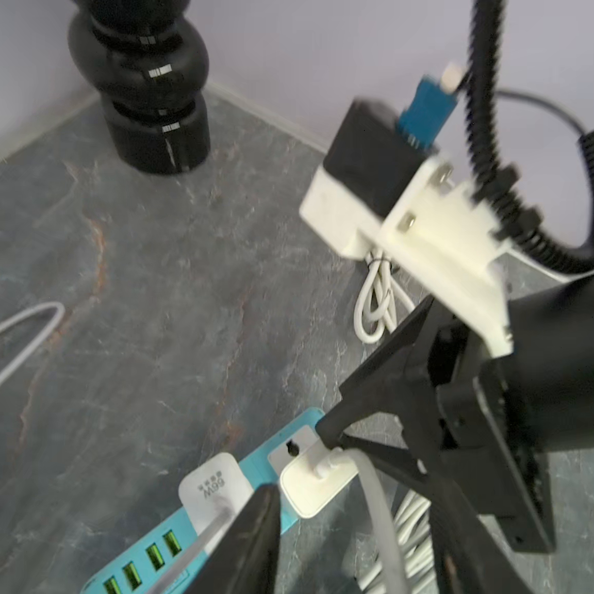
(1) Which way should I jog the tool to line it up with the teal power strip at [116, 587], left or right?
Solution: Left.
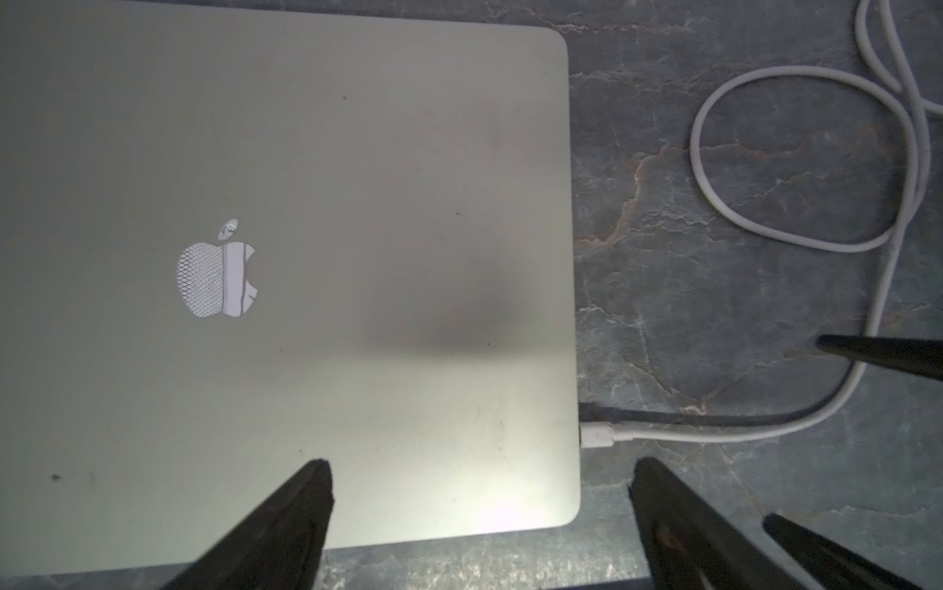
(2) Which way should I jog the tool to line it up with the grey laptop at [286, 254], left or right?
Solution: Left.
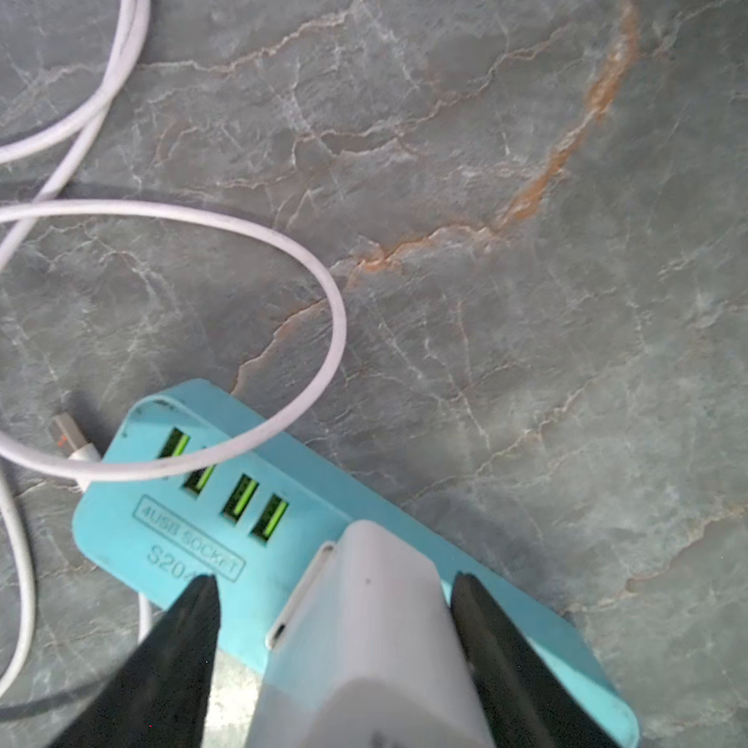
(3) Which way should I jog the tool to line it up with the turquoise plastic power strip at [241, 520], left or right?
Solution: Left.
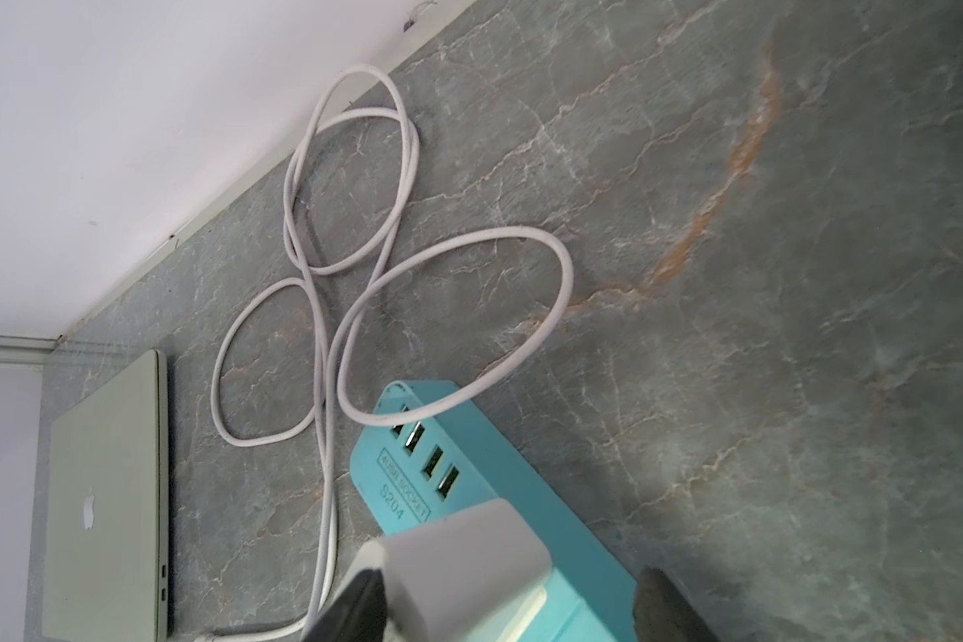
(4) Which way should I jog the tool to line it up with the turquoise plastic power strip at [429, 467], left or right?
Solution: Left.
